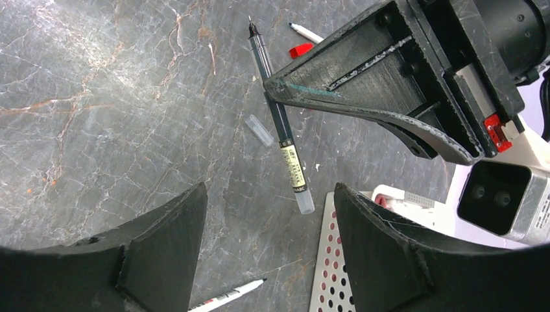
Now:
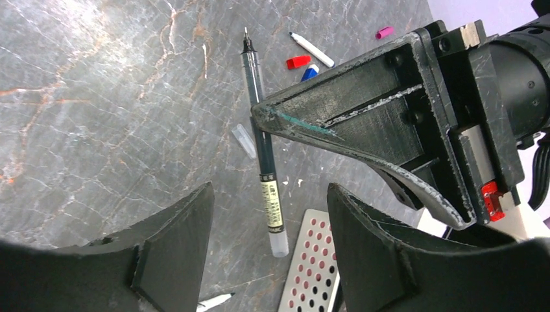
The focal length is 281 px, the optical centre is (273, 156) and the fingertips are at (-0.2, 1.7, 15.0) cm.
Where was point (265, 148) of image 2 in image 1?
[280, 118]
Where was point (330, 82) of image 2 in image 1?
[329, 50]
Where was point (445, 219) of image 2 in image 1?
[455, 157]
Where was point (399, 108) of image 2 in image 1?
[396, 63]
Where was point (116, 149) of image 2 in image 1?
[141, 147]
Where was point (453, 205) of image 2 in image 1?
[459, 142]
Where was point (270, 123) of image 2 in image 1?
[281, 94]
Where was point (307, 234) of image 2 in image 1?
[331, 216]
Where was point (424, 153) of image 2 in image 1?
[427, 101]
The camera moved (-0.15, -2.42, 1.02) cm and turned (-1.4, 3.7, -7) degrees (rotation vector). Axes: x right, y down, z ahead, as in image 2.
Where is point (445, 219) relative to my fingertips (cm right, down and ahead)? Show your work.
Same point in image 1: (455, 157)
Lens distortion: small
With the camera's turn undone = (455, 157) rotated by (1.4, -3.7, 7) degrees = (429, 170)
Shift in y = 170 - 219 = -49 px
Pixels from centre = 170 - 156 = 14 px
Depth = (focal length × move down - pixels from centre × move ahead) / shift = (281 × (-2.42) - 14 × 1.02) / (-49) = (-680.02 - 14.28) / (-49) = -694.3 / (-49) = 14.2 cm
Right of the camera = (x - centre x) × depth / focal length = (445 - 273) × 14.2 / 281 = 8.7 cm
Down from the camera = (y - centre y) × depth / focal length = (219 - 156) × 14.2 / 281 = 3.2 cm
Offset = (right, down, depth) - fingertips = (8.7, 3.2, 14.2) - (-0.2, 1.7, 15.0) = (8.9, 1.5, -0.8) cm
If I closed now, would that point be between the fingertips? no
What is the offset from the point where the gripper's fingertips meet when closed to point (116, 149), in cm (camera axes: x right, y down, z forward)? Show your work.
Same point in image 1: (141, 147)
Lens distortion: small
With the camera's turn undone = (141, 147) rotated by (1.4, -3.7, 7) degrees = (121, 122)
Shift in y = 122 - 149 = -27 px
Pixels from centre = 122 - 156 = -34 px
Depth = (focal length × move down - pixels from centre × move ahead) / shift = (281 × (-2.42) - (-34) × 1.02) / (-27) = (-680.02 - (-34.68)) / (-27) = -645.34 / (-27) = 23.9 cm
Right of the camera = (x - centre x) × depth / focal length = (116 - 273) × 23.9 / 281 = -13.4 cm
Down from the camera = (y - centre y) × depth / focal length = (149 - 156) × 23.9 / 281 = -0.6 cm
Offset = (right, down, depth) - fingertips = (-13.4, -0.6, 23.9) - (-0.2, 1.7, 15.0) = (-13.2, -2.3, 8.9) cm
If I closed now, would that point be between the fingertips? no
